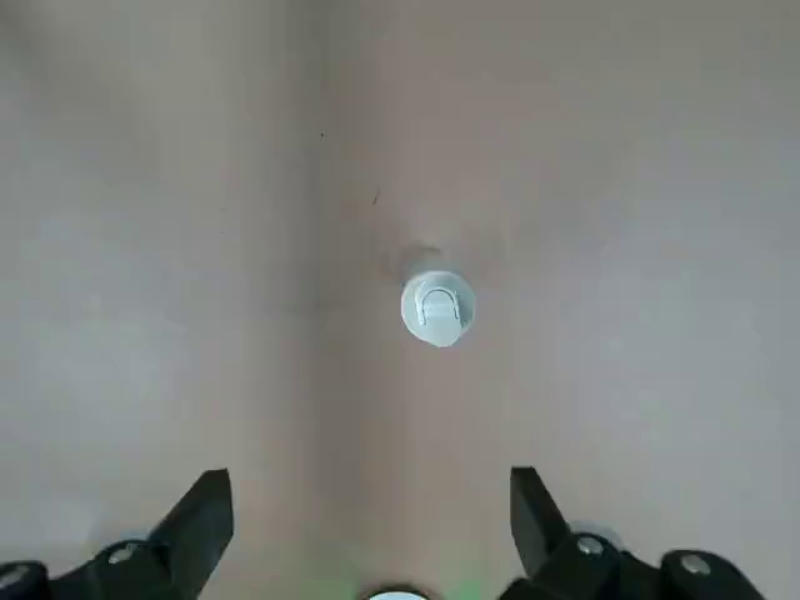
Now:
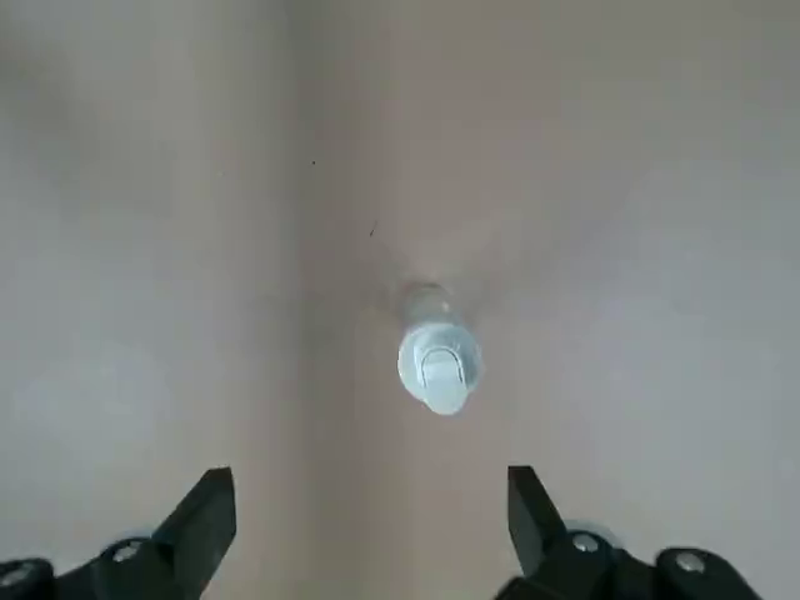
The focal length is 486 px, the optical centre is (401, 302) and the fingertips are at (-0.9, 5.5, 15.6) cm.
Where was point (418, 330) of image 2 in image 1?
[418, 279]
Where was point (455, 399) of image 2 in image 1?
[451, 335]
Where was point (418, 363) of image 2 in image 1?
[419, 303]
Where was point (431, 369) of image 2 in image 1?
[431, 307]
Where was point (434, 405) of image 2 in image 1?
[432, 340]
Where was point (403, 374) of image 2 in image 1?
[405, 315]
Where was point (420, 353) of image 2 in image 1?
[421, 294]
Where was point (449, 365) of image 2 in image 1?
[446, 305]
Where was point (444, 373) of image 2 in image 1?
[441, 312]
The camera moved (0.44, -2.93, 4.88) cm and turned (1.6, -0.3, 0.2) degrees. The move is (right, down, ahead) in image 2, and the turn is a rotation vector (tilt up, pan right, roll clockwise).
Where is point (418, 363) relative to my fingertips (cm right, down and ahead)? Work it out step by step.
Match in image 1: (419, 303)
Lens distortion: small
Corrected for the turn = (419, 303) rotated by (-1.6, 0.3, -0.2) degrees = (422, 317)
Shift in y = 317 - 363 = -46 px
Pixels from centre = 317 - 302 = 15 px
Depth = (focal length * move down - pixels from centre * move ahead) / shift = (486 * (-2.93) - 15 * 4.88) / (-46) = (-1423.98 - 73.2) / (-46) = -1497.18 / (-46) = 32.5 cm
Right of the camera = (x - centre x) * depth / focal length = (418 - 401) * 32.5 / 486 = 1.1 cm
Down from the camera = (y - centre y) * depth / focal length = (363 - 302) * 32.5 / 486 = 4.1 cm
Offset = (right, down, depth) - fingertips = (1.1, 4.1, 32.5) - (-0.9, 5.5, 15.6) = (2.0, -1.4, 16.9) cm
Between the fingers? no
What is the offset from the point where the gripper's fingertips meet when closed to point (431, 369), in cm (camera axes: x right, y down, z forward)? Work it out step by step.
Match in image 1: (431, 307)
Lens distortion: small
Corrected for the turn = (431, 307) rotated by (-1.6, 0.3, -0.2) degrees = (434, 320)
Shift in y = 320 - 369 = -49 px
Pixels from centre = 320 - 302 = 18 px
Depth = (focal length * move down - pixels from centre * move ahead) / shift = (486 * (-2.93) - 18 * 4.88) / (-49) = (-1423.98 - 87.84) / (-49) = -1511.82 / (-49) = 30.9 cm
Right of the camera = (x - centre x) * depth / focal length = (431 - 401) * 30.9 / 486 = 1.9 cm
Down from the camera = (y - centre y) * depth / focal length = (369 - 302) * 30.9 / 486 = 4.3 cm
Offset = (right, down, depth) - fingertips = (1.9, 4.3, 30.9) - (-0.9, 5.5, 15.6) = (2.8, -1.2, 15.3) cm
Between the fingers? no
